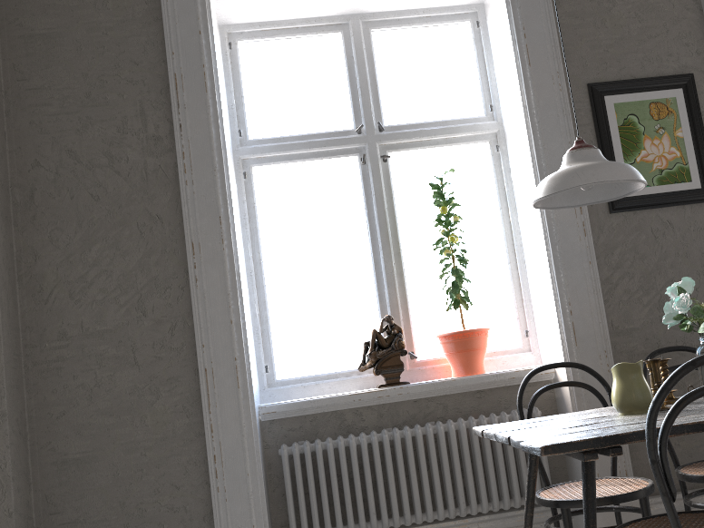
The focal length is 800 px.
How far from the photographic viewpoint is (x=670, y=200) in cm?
358

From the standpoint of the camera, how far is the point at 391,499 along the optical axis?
3469mm

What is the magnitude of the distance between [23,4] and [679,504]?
3.57 meters

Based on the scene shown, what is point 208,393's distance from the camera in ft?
11.0

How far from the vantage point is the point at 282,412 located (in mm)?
3555

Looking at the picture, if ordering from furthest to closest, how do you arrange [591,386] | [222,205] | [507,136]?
[507,136] → [222,205] → [591,386]

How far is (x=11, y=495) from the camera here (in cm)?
311

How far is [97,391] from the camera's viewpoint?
3.37 m

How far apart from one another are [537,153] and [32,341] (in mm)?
2304

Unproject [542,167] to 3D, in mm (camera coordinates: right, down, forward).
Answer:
(860, -435, 3569)

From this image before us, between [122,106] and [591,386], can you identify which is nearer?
[591,386]

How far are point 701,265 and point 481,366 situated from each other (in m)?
1.10

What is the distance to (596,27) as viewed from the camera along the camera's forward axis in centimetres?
371

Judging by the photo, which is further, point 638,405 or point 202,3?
point 202,3

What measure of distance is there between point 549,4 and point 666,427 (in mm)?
2387

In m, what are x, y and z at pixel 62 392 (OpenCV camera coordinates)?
(-1.18, 0.52, 3.37)

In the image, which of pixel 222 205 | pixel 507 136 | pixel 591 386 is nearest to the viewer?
pixel 591 386

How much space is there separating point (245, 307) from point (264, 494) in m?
0.79

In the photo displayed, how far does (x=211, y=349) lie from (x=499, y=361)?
1367 millimetres

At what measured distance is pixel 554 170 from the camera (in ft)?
11.7

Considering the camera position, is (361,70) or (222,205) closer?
(222,205)

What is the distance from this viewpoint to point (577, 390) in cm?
343

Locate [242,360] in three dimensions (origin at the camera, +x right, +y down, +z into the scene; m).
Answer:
(-0.45, 0.40, 3.39)
